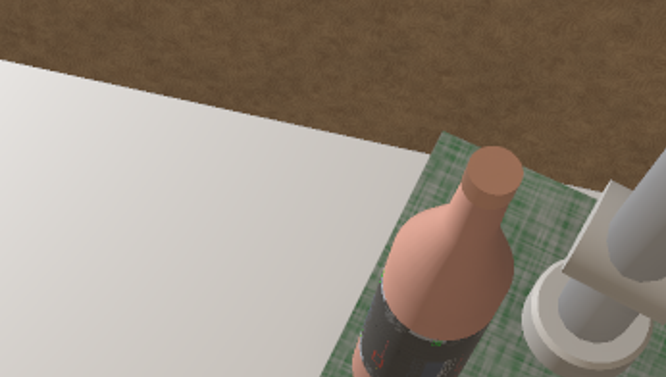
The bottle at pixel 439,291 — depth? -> Roughly 79.5cm
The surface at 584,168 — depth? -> Roughly 166.5cm
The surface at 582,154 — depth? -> Roughly 164.0cm
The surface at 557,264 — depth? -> Roughly 100.5cm
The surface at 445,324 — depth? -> Roughly 81.5cm
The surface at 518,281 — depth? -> Roughly 103.2cm
